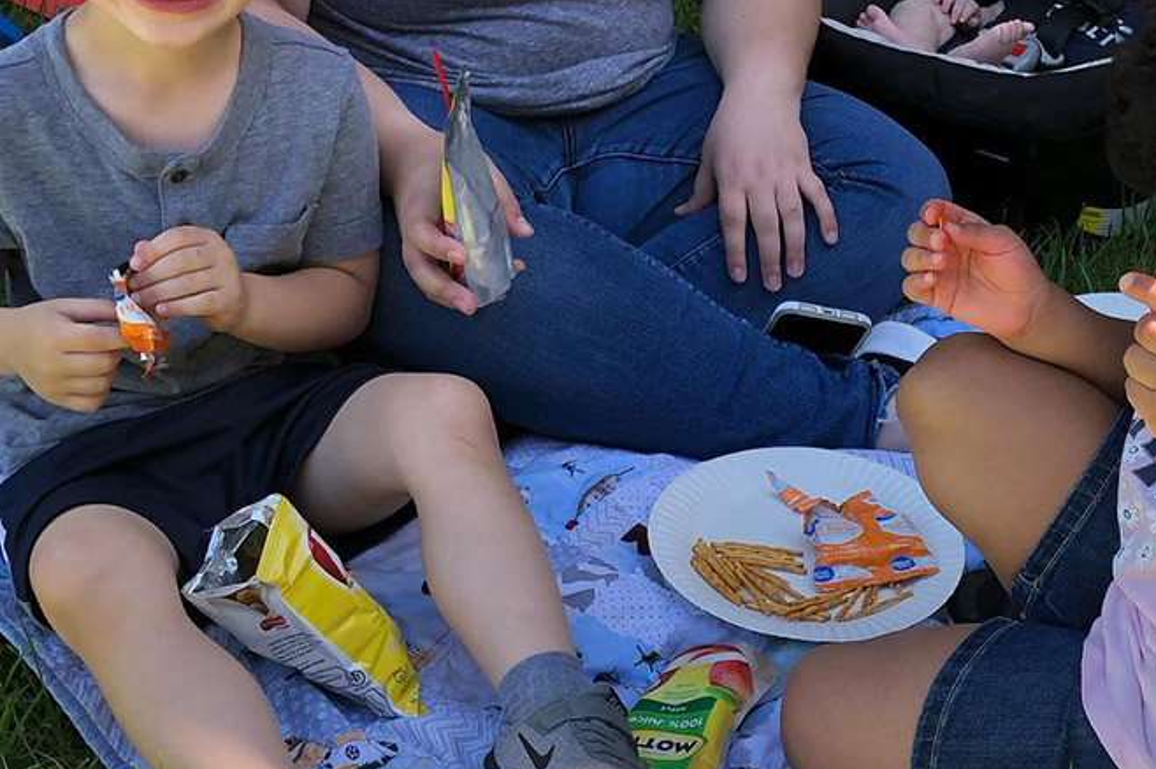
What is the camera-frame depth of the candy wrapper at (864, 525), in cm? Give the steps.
Edge pixels: (769, 475), (937, 573)
Actual size parallel to the image plane ≈ 24.2 cm
Size in pixels = √((937 − 769)² + (573 − 475)²) = 194 px
Focal length ≈ 2070 px
Distance = focal length × actual size ÷ size in pixels = 2070 × 24.2 ÷ 194 = 258.2 cm
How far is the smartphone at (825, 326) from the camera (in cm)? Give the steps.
Edge pixels: (768, 320), (867, 338)
Actual size parallel to the image plane ≈ 14.6 cm
Size in pixels = √((867 − 768)² + (338 − 320)²) = 101 px
Distance = focal length × actual size ÷ size in pixels = 2070 × 14.6 ÷ 101 = 299.2 cm
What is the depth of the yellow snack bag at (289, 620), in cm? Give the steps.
Edge pixels: (223, 521), (419, 716)
Actual size parallel to the image plane ≈ 30.2 cm
Size in pixels = √((419 − 223)² + (716 − 521)²) = 276 px
Distance = focal length × actual size ÷ size in pixels = 2070 × 30.2 ÷ 276 = 226.5 cm
